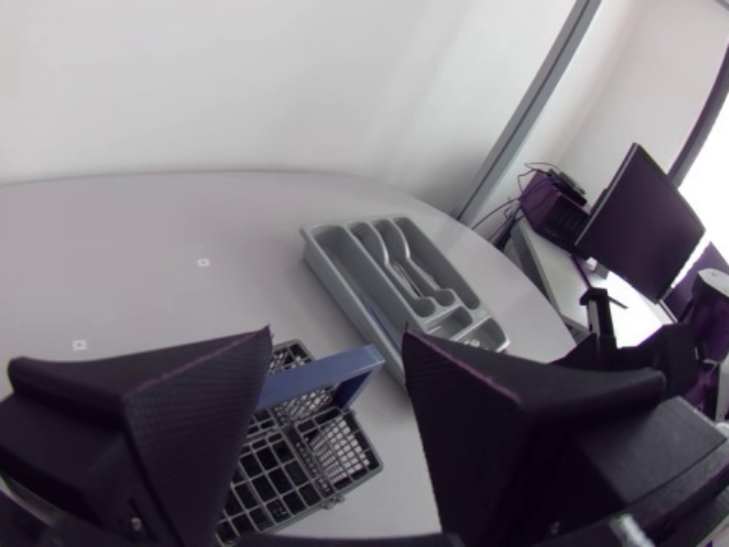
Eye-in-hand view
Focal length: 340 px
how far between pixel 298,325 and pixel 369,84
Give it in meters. 0.600 m.
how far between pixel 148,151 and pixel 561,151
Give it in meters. 2.094 m.
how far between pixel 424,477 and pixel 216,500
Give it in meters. 0.402 m.
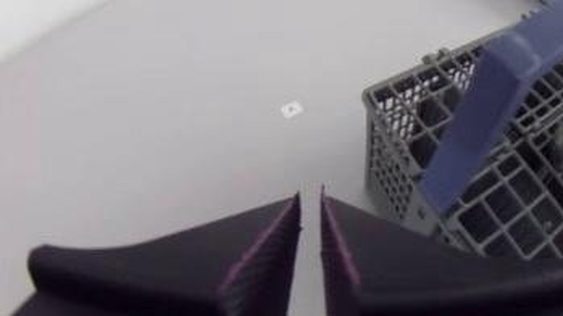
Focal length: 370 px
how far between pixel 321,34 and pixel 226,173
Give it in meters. 0.196 m.
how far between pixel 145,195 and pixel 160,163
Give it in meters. 0.036 m.
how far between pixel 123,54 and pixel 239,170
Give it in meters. 0.253 m.
